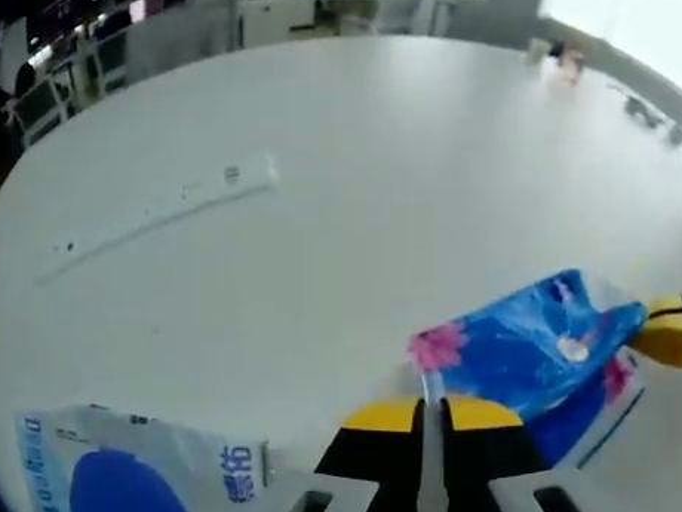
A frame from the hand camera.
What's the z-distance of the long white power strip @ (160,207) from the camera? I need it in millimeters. 262 mm
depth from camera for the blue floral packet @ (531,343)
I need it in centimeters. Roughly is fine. 13 cm
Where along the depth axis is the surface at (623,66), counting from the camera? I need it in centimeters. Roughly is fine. 108 cm
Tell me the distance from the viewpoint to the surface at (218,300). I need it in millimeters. 197 mm
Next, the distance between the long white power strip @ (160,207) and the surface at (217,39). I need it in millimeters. 2278 mm
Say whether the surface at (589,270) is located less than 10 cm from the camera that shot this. no
